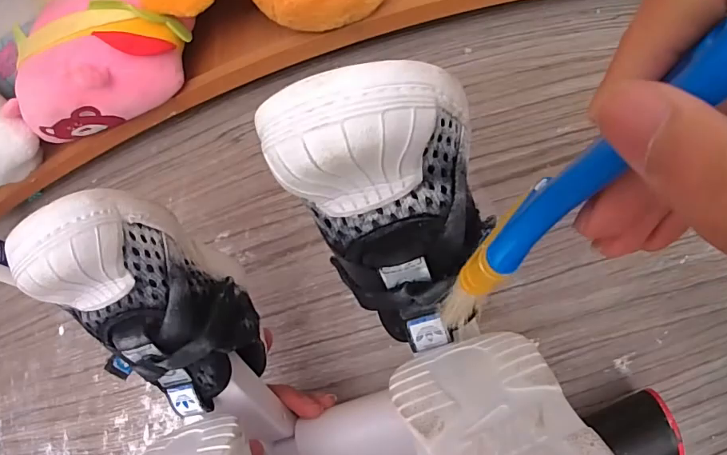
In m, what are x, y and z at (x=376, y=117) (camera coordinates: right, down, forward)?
(0.003, -0.032, 0.140)

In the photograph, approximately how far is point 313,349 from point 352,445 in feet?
0.336

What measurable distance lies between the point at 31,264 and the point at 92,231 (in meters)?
0.028

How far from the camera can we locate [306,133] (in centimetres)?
14.1

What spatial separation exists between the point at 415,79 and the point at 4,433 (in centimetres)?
58.1

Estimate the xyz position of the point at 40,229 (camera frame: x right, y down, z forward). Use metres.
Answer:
(-0.120, -0.003, 0.153)

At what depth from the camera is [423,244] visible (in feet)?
0.609

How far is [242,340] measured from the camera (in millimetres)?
247

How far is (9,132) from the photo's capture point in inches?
14.69

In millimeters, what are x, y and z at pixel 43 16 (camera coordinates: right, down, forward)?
(-285, -194, 337)

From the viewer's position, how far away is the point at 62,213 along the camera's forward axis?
0.514 ft

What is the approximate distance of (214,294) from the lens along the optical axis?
226 millimetres

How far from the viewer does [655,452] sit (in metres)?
0.224

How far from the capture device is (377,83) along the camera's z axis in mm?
141

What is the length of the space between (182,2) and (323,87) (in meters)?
0.266

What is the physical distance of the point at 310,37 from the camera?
401 mm
